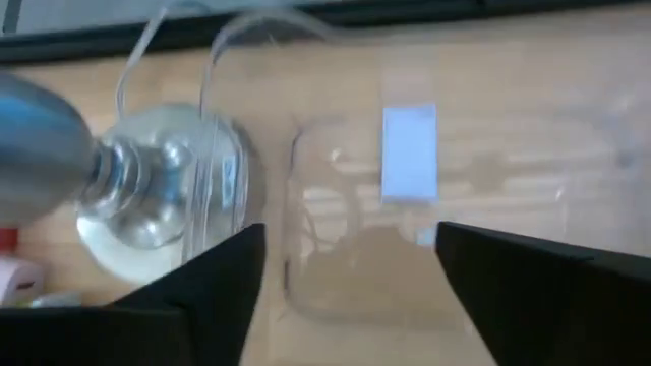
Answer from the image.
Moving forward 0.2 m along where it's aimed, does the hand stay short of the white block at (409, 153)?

nope

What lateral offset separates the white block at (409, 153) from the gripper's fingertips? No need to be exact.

Close to 4 cm to the right.

